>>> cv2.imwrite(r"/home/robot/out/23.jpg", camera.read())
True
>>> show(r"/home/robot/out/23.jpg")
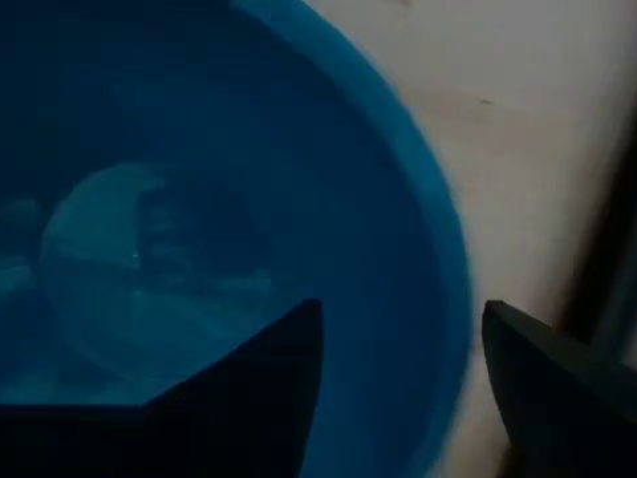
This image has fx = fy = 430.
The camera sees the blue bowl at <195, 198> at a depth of 15 cm.
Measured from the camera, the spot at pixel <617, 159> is 16 cm away.
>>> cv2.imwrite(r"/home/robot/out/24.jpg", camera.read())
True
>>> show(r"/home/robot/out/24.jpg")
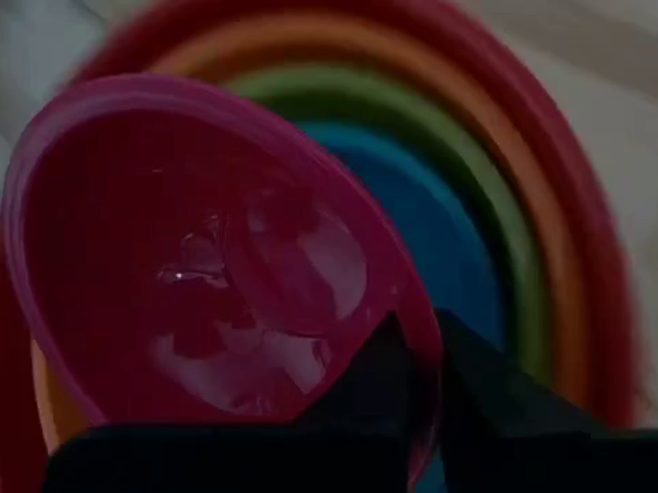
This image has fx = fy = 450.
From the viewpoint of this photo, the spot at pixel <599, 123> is 20 cm away.
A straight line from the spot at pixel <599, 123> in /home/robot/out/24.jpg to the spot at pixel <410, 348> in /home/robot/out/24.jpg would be 18 cm long.
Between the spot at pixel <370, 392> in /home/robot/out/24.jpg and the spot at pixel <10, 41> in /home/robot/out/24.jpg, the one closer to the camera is the spot at pixel <370, 392> in /home/robot/out/24.jpg.
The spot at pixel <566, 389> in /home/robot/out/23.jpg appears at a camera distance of 6 cm.
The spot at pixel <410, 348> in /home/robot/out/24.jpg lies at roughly 8 cm from the camera.
